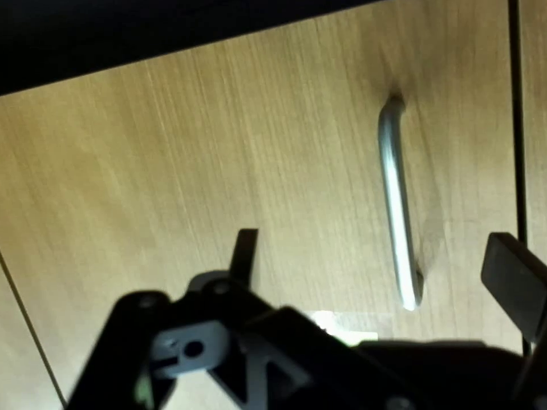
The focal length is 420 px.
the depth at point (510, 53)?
I'd say 0.182 m.
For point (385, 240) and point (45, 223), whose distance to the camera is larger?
Point (45, 223) is further away.
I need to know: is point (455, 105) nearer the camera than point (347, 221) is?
Yes.
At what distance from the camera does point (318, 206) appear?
Around 0.239 m.
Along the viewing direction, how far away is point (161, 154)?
Maybe 0.269 m.
